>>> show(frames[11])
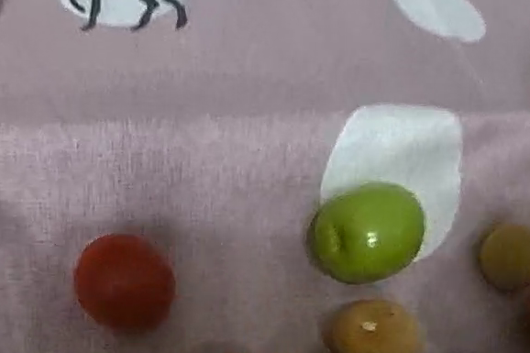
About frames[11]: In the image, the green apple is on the right.
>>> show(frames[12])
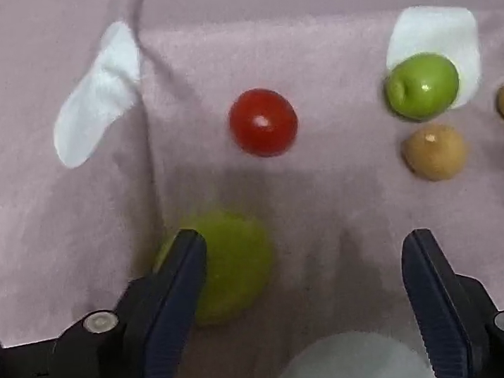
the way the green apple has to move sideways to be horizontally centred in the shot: left.
